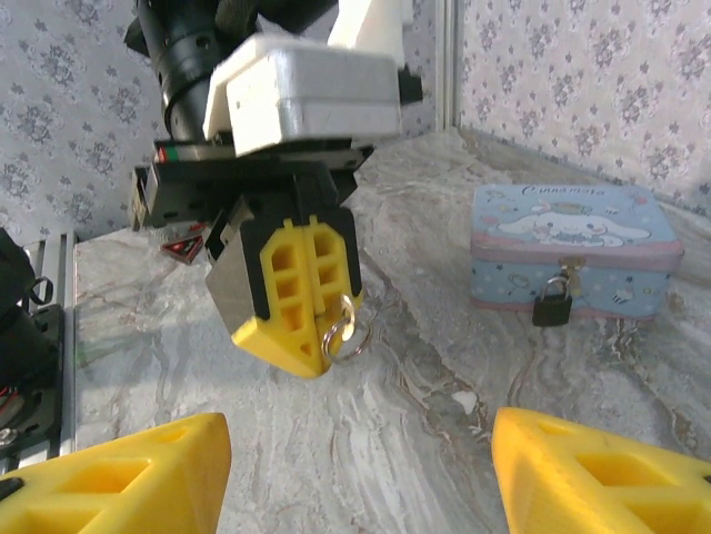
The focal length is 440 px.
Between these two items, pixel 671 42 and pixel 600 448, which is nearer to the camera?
pixel 600 448

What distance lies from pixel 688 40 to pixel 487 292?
403mm

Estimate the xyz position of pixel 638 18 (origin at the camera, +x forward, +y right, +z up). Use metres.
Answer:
(0.546, 0.357, 0.316)

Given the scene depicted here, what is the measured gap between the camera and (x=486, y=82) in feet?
2.648

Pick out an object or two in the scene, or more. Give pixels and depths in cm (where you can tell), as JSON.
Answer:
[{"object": "pastel cartoon tin", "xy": [572, 244], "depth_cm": 38.1}, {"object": "ring", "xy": [346, 334]}, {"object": "padlock", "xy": [551, 303], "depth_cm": 39.2}]

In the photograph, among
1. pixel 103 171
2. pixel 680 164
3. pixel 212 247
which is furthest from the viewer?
pixel 103 171

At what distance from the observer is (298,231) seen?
0.564ft

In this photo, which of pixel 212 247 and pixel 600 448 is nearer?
pixel 600 448

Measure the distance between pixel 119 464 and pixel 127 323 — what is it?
1.502 feet

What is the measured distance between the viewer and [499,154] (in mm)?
741

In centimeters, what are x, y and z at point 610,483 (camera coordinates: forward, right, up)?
(7.3, 4.3, -3.7)

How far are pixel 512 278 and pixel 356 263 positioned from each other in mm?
261

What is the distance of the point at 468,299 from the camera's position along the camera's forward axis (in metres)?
0.447

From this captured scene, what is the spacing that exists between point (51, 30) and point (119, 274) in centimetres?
32.5

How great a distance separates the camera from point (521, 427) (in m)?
0.080

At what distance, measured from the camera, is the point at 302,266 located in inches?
6.80

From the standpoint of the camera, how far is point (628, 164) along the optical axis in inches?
24.45

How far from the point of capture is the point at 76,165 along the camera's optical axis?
0.635 meters
